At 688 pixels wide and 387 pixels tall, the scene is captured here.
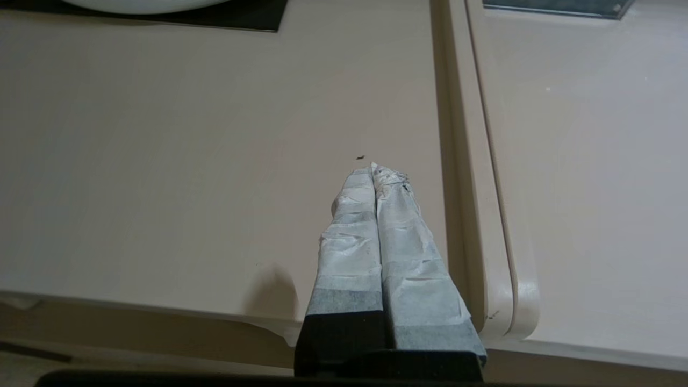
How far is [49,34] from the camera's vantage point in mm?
325

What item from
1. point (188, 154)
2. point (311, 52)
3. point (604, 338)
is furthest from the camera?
point (311, 52)

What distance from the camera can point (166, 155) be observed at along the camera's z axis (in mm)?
270

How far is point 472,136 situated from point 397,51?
13.0 cm

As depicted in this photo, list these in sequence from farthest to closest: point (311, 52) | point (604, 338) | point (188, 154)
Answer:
point (311, 52) > point (188, 154) > point (604, 338)

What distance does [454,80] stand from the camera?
29.9cm

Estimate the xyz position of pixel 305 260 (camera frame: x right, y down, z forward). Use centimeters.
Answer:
(-2.7, 4.4, 23.4)

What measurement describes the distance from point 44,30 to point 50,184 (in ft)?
0.593

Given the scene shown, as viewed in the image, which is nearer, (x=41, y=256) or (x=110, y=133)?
(x=41, y=256)

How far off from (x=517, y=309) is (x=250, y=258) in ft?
0.558

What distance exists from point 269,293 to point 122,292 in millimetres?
93

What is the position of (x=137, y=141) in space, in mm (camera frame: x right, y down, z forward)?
(-166, -43, 275)

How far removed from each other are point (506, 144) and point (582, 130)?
9.6cm

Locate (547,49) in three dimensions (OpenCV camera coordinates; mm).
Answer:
(206, -149, 349)

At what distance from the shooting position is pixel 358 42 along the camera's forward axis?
342 mm

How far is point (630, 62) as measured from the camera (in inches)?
13.43

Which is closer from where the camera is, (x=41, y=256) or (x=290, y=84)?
(x=41, y=256)

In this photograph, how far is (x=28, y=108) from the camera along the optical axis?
0.281 m

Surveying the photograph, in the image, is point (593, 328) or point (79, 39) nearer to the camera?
point (593, 328)

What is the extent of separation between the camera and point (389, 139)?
0.285 meters

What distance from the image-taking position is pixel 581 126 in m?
0.301

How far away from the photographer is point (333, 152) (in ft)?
0.905

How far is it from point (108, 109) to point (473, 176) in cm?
30.1
